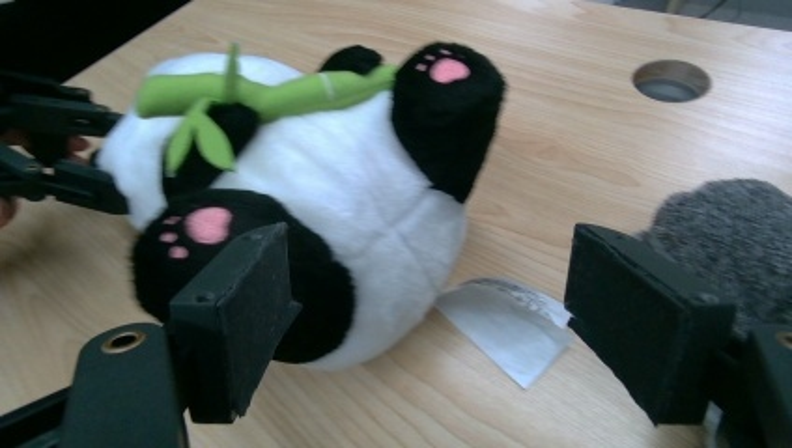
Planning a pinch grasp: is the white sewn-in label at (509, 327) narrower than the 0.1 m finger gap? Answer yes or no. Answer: Yes
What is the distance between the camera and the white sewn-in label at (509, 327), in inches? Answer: Close to 8.4 in.
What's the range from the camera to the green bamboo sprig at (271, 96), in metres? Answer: I'd say 0.172 m.
